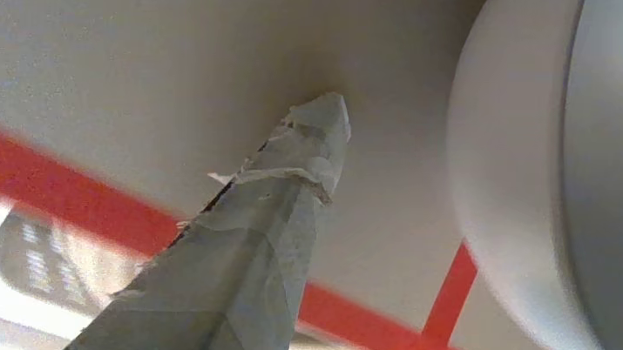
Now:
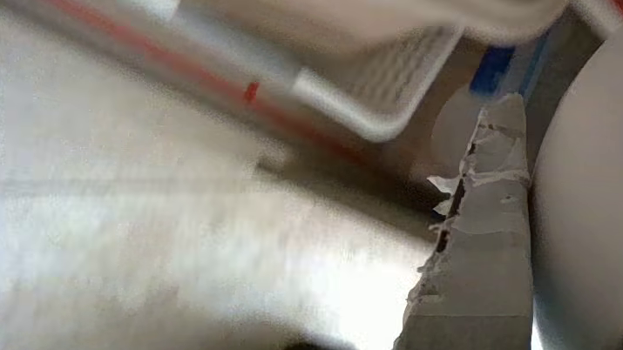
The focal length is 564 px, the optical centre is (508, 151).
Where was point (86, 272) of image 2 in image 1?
out of view
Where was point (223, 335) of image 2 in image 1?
out of view
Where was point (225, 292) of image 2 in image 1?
out of view
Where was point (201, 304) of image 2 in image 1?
out of view
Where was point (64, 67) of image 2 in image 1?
hidden
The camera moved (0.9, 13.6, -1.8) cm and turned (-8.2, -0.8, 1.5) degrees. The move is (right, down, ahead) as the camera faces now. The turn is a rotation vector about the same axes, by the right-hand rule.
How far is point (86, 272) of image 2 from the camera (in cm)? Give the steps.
In image 1: out of view, so can't triangulate
Depth ≈ 52.2 cm
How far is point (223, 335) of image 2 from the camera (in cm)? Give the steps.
In image 1: out of view, so can't triangulate
Depth ≈ 61.7 cm
